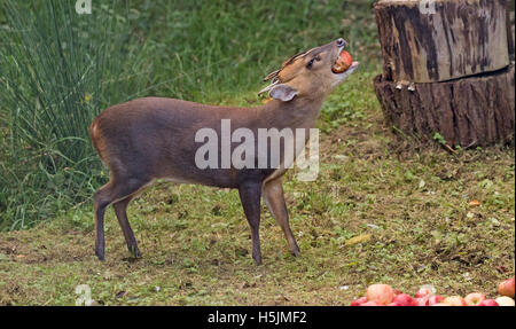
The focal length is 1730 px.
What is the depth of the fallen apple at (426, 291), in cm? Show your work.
Endpoints: (414, 293), (435, 291)
Actual span ~ 10.8 cm
Apparent span = sqrt((435 - 414)**2 + (293 - 291)**2) = 21 px
Distance = focal length * actual span / apparent span = 1730 * 10.8 / 21 = 889.7 cm
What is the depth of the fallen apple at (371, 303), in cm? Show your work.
Endpoints: (360, 305), (382, 304)
Actual span ~ 10.6 cm
Apparent span = sqrt((382 - 360)**2 + (305 - 304)**2) = 22 px
Distance = focal length * actual span / apparent span = 1730 * 10.6 / 22 = 833.5 cm
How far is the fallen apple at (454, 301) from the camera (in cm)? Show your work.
Endpoints: (443, 301), (464, 301)
Actual span ~ 10.2 cm
Apparent span = 464 - 443 = 21 px
Distance = focal length * actual span / apparent span = 1730 * 10.2 / 21 = 840.3 cm
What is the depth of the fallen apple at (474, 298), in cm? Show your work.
Endpoints: (463, 299), (486, 298)
Actual span ~ 10.6 cm
Apparent span = sqrt((486 - 463)**2 + (299 - 298)**2) = 23 px
Distance = focal length * actual span / apparent span = 1730 * 10.6 / 23 = 797.3 cm
